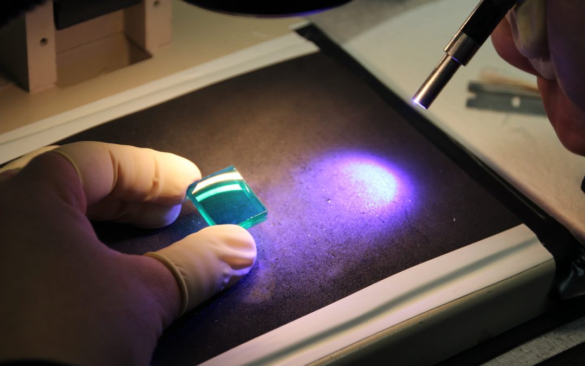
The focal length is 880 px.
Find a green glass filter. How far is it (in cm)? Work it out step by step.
Position in the image: (227, 199)
Endpoints: (189, 185), (267, 216)
Apparent size = sqrt((267 - 189)^2 + (216 - 185)^2) = 84 px
Actual size ≈ 3.7 cm
Depth = focal length * actual size / apparent size = 880 * 3.7 / 84 = 38.8 cm
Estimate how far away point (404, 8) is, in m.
0.550
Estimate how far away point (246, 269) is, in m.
0.369
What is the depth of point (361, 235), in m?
0.391
